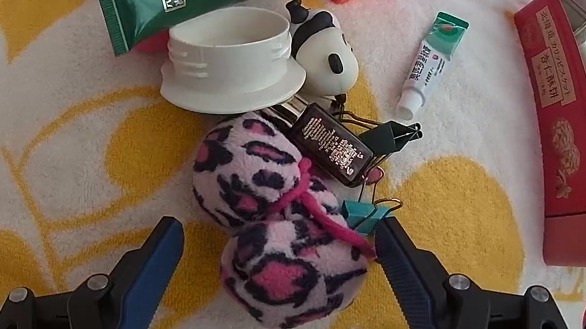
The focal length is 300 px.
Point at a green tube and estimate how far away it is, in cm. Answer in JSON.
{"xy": [185, 2], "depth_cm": 10.9}
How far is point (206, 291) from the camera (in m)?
0.12
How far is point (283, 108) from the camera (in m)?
0.12
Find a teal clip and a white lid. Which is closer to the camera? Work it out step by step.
Teal clip: pixel (366, 213), depth ≈ 13.7 cm
White lid: pixel (231, 66), depth ≈ 10.7 cm
Depths: 10.7 < 13.7
Closer to the camera: white lid
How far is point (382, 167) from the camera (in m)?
0.15
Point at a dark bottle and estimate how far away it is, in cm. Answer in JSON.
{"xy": [331, 147], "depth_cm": 12.4}
